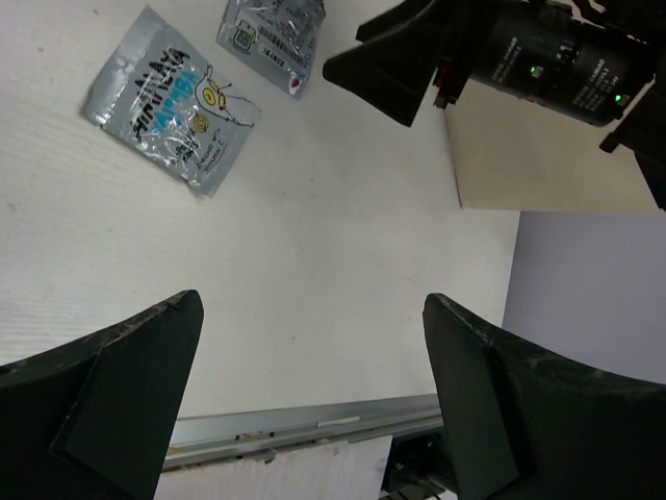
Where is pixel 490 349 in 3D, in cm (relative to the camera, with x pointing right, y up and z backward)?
(3.7, -2.1, -9.0)

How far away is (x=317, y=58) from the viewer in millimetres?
390

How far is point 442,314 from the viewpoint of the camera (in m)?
0.124

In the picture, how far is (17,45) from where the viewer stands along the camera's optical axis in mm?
229

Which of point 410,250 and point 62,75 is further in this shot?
point 410,250

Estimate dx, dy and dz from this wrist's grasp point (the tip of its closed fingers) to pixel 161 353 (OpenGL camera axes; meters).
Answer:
(-0.041, -0.011, 0.035)

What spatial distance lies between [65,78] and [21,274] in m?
0.121

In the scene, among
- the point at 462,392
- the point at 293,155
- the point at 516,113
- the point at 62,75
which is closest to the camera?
the point at 462,392

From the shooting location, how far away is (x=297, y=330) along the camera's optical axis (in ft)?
1.319

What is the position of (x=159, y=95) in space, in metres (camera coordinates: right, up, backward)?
(-0.116, 0.111, -0.285)

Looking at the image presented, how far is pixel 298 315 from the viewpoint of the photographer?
1.316ft

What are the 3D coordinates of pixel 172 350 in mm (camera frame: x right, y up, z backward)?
(-46, -29, -122)

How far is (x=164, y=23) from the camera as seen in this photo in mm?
284

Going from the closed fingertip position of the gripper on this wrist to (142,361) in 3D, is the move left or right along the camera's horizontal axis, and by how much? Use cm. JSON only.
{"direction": "left", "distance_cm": 4.1}

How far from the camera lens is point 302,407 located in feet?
1.369

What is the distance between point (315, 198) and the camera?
403mm

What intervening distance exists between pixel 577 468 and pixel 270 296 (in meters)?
0.325

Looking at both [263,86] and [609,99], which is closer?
[609,99]

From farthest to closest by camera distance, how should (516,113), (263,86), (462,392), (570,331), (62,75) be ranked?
(570,331), (516,113), (263,86), (62,75), (462,392)

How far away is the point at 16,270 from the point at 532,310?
2.708 feet

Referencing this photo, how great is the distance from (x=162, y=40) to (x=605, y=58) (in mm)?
296

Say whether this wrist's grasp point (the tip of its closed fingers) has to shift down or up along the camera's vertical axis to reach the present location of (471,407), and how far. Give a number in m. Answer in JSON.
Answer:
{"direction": "down", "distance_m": 0.020}

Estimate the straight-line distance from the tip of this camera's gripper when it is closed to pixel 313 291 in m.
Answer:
0.264

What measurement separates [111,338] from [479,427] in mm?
89

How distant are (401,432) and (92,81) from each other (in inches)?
20.31

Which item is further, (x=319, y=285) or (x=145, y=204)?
(x=319, y=285)

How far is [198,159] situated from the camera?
0.308 meters
